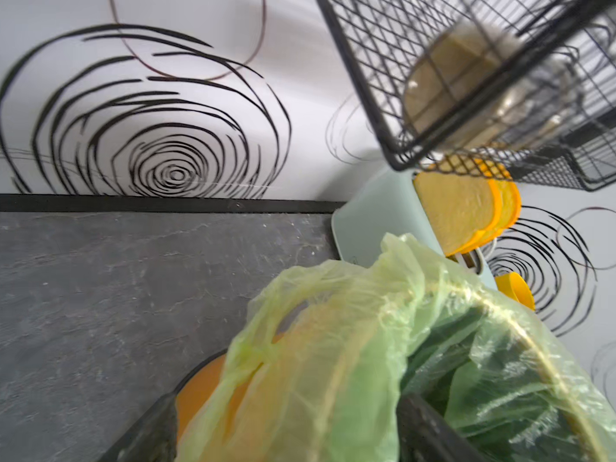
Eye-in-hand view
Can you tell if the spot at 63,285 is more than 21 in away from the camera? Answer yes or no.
no

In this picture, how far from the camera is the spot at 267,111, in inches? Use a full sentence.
Along the camera's viewing axis, the spot at 267,111 is 13.6 in out.

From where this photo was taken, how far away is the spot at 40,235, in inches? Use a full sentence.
The spot at 40,235 sits 10.9 in from the camera.

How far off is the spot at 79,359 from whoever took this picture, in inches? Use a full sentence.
In this image, the depth of the spot at 79,359 is roughly 10.1 in.

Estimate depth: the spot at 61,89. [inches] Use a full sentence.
The distance from the camera to the spot at 61,89 comes out to 9.4 in.

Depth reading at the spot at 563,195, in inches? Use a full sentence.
From the lens, the spot at 563,195 is about 27.6 in away.

